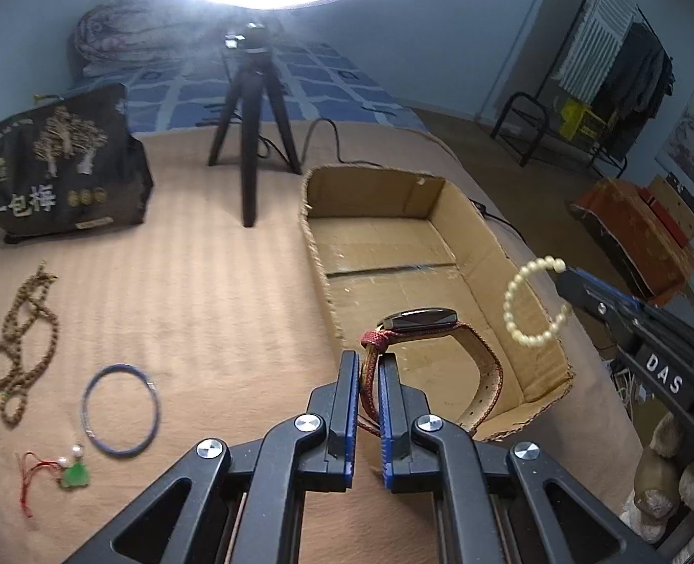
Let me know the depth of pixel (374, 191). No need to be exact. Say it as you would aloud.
Thirty-two centimetres
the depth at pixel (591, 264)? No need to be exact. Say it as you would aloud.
One hundred five centimetres
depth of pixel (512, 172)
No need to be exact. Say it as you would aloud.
One hundred thirty-nine centimetres
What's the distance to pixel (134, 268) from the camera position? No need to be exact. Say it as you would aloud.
Twenty-four centimetres
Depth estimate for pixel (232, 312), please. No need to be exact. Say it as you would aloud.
Twenty-four centimetres
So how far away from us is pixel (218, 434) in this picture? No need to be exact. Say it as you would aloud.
Eighteen centimetres
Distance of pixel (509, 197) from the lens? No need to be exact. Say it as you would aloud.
One hundred twenty centimetres
